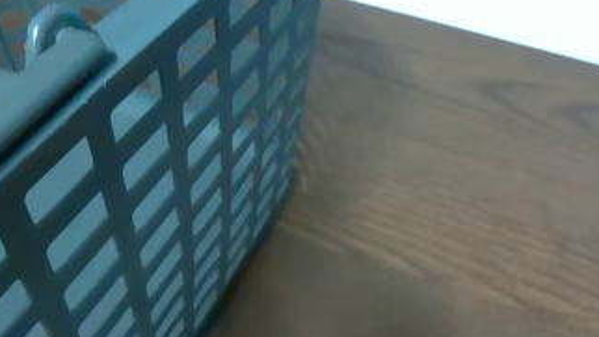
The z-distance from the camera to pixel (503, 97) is 57.5 centimetres.
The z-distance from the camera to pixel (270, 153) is 35.6 centimetres.
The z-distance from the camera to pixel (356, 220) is 46.4 centimetres.
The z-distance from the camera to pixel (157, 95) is 20.7 centimetres.
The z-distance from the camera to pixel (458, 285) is 42.3 centimetres.
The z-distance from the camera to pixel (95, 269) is 23.5 centimetres.
